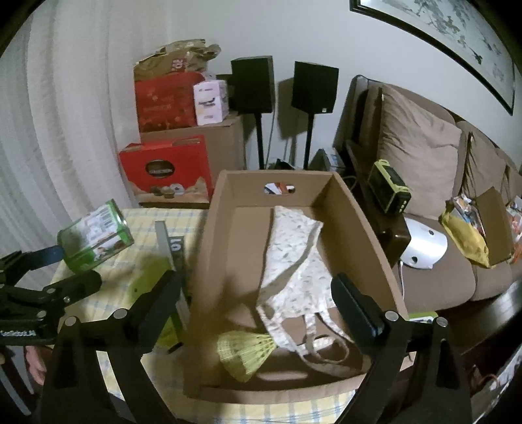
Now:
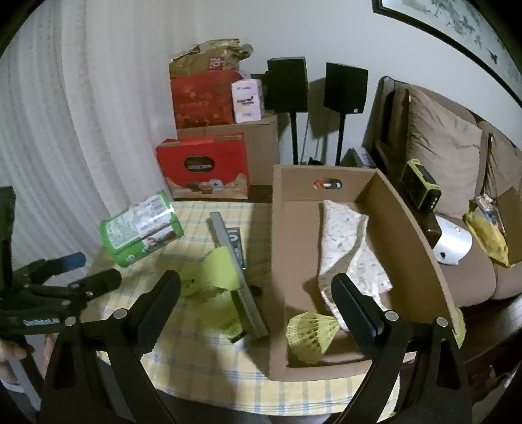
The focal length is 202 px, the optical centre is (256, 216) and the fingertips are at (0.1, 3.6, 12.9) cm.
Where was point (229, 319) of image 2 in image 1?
[165, 330]
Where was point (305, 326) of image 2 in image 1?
[237, 343]
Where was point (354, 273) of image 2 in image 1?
[298, 287]
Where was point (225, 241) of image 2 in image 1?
[166, 251]
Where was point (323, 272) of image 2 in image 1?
[264, 285]
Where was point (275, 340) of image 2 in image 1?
[203, 354]
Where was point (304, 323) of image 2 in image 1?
[236, 339]
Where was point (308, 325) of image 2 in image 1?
[241, 342]
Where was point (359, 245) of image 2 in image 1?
[306, 256]
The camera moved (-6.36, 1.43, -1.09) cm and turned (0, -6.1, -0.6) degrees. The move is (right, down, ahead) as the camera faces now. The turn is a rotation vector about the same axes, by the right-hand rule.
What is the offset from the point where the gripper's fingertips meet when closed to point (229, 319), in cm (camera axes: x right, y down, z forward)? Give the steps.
Same point in image 1: (165, 330)
Lens distortion: too large to triangulate
Depth by eye ≈ 22.8 cm
Right of the camera ≈ -3.4 cm
Down from the camera ≈ 12.9 cm
From the fingertips = (right, down, depth) - fingertips = (-3.4, 12.9, 22.8) - (0.1, 3.6, 12.9) = (-3.5, 9.3, 9.9) cm
Would the fingertips close on that exact spot? no
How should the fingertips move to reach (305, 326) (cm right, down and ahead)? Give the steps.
Same point in image 1: (237, 343)
Lens distortion: too large to triangulate
Depth by eye ≈ 19.8 cm
Right of the camera ≈ 5.5 cm
Down from the camera ≈ 12.3 cm
From the fingertips = (right, down, depth) - fingertips = (5.5, 12.3, 19.8) - (0.1, 3.6, 12.9) = (5.4, 8.7, 6.9) cm
Would the fingertips close on that exact spot? no
